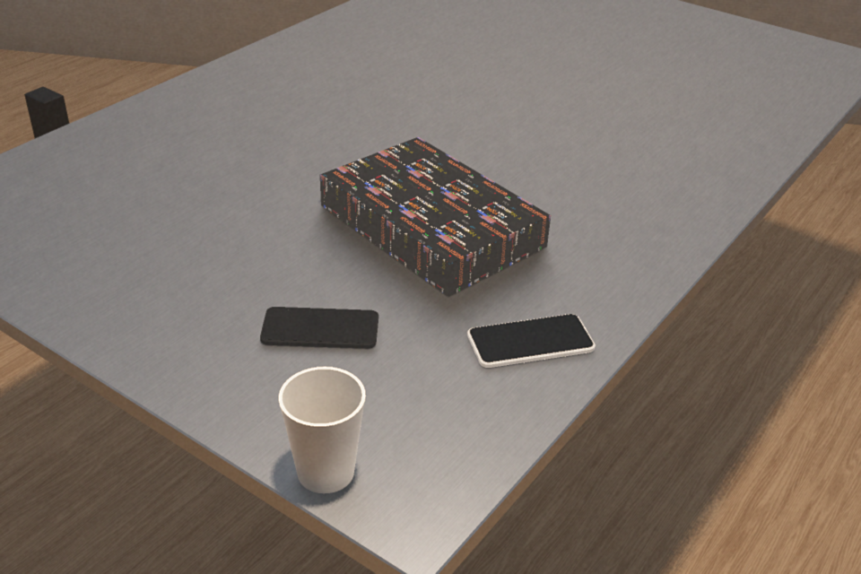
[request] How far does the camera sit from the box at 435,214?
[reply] Maybe 1.38 m.
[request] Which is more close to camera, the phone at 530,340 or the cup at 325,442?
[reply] The nearer one is the cup.
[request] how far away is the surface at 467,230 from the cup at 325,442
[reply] About 0.46 m apart.
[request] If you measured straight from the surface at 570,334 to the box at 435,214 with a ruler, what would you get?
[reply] Just about 0.27 m.
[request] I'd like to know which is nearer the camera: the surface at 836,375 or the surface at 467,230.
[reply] Looks like the surface at 467,230.
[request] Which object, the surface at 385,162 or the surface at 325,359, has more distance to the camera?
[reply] The surface at 385,162 sits farther back.
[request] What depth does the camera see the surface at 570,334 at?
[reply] The camera is 1.25 m from the surface at 570,334.
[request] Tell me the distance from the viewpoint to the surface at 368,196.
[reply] 1.41 m.
